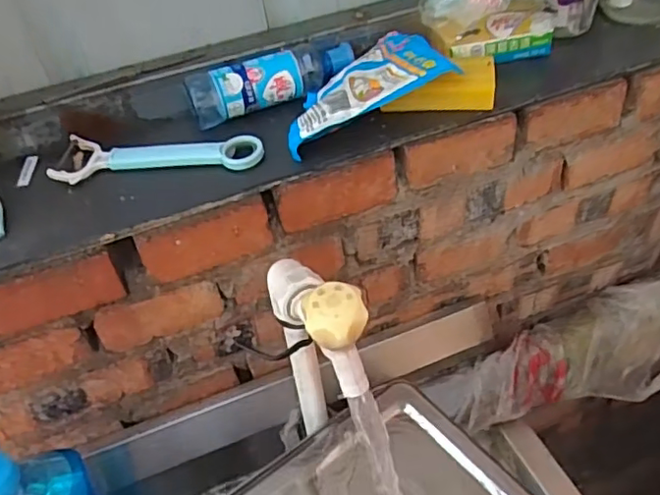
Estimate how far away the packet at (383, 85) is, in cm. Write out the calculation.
Opposite edges: (289, 150), (452, 60)
Physical size ≈ 17.7 cm
Size in pixels = √((452 - 289)² + (150 - 60)²) = 186 px
Focal length ≈ 590 px
Depth = focal length · physical size / size in pixels = 590 · 17.7 / 186 = 56.1 cm
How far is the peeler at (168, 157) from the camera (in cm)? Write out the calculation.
Opposite edges: (47, 169), (249, 169)
Physical size ≈ 18.4 cm
Size in pixels = 249 - 47 = 202 px
Depth = focal length · physical size / size in pixels = 590 · 18.4 / 202 = 53.7 cm
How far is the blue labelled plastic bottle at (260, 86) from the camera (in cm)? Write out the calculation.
Opposite edges: (191, 105), (352, 48)
Physical size ≈ 16.9 cm
Size in pixels = √((352 - 191)² + (105 - 48)²) = 171 px
Depth = focal length · physical size / size in pixels = 590 · 16.9 / 171 = 58.3 cm
